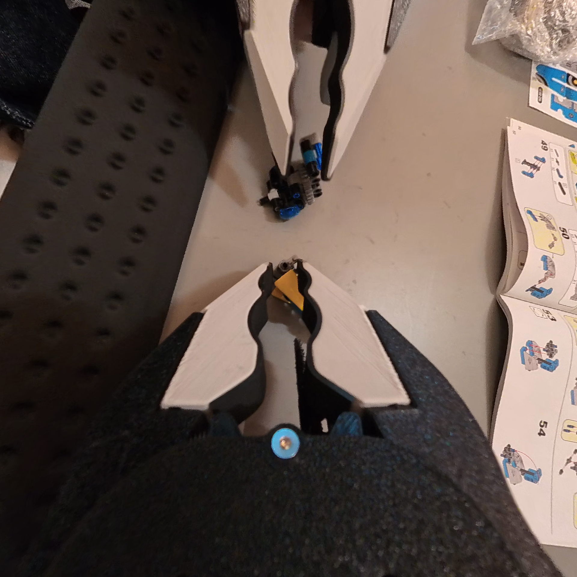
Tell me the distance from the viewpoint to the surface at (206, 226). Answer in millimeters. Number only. 181
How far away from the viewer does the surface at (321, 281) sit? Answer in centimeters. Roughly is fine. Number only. 11
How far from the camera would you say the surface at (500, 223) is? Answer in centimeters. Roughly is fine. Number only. 23
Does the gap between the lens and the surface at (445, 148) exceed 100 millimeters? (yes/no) yes
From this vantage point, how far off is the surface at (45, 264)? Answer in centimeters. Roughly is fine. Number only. 14
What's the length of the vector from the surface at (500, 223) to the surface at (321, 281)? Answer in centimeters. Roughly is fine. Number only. 22
